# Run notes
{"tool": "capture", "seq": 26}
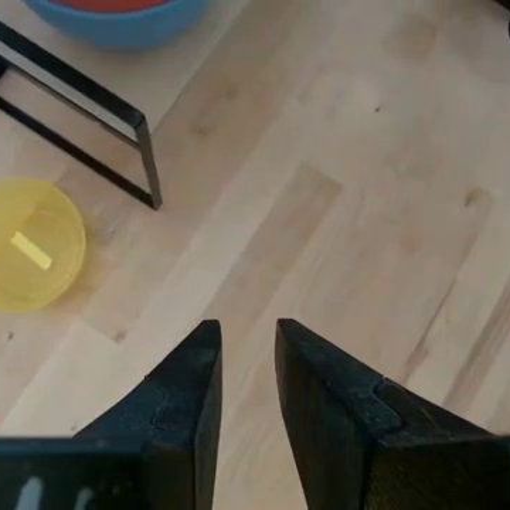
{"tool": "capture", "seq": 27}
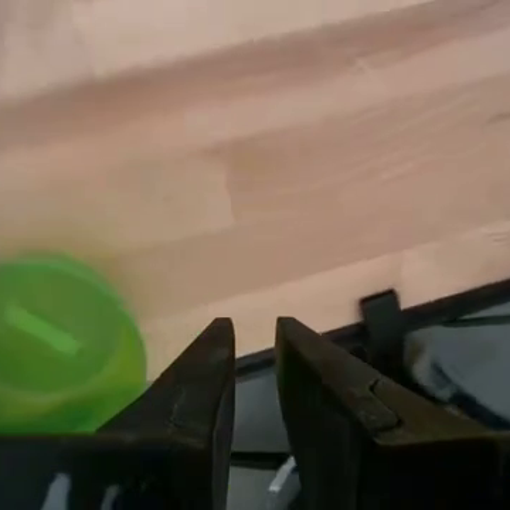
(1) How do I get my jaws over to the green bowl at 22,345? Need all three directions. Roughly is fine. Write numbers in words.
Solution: twelve centimetres left, then eight centimetres down, then fourteen centimetres forward
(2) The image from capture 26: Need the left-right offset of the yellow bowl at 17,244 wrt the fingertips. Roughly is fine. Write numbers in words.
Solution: nineteen centimetres left
